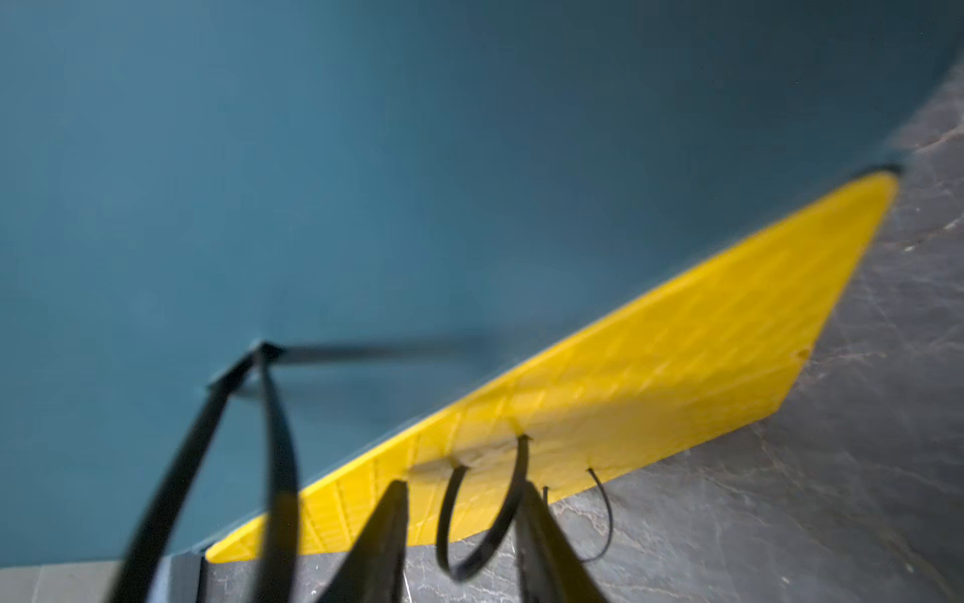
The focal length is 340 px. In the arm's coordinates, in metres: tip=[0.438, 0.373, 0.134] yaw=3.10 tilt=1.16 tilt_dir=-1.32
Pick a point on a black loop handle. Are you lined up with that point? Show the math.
Black loop handle: pixel (483, 551)
Going straight down, the gripper lands at: (587, 522)
Gap right in the picture ≈ 0.005 m, ignoring height (the point only appears left of the landing spot because of the viewpoint)
Gap up in the picture ≈ -0.013 m
Picture right, in the arm's axes = (cos(yaw), sin(yaw)) = (cos(3.10), sin(3.10)) = (-0.999, 0.042)
Picture up, in the arm's axes = (-sin(yaw), cos(yaw)) = (-0.042, -0.999)
Move = gap right · picture right + gap up · picture up = 0.005 · (-0.999, 0.042) + (-0.013) · (-0.042, -0.999) = (-0.004, 0.013) m
Goal = tip + move = (0.438, 0.373) + (-0.004, 0.013) = (0.434, 0.386) m
Distance to move = √((-0.004)² + 0.013²) = 0.014 m
Lined up (within 0.02 m)? 0.014 < 0.02, so yes
